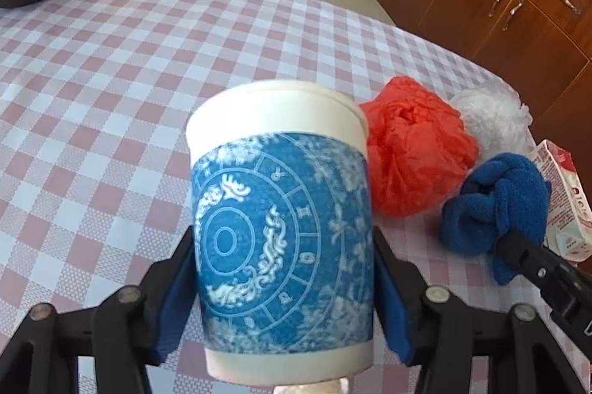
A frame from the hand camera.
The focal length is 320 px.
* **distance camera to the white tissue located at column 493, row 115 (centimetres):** 19
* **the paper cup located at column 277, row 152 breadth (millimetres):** 50
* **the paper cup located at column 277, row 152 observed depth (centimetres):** 8
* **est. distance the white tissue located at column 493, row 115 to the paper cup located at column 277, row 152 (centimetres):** 19
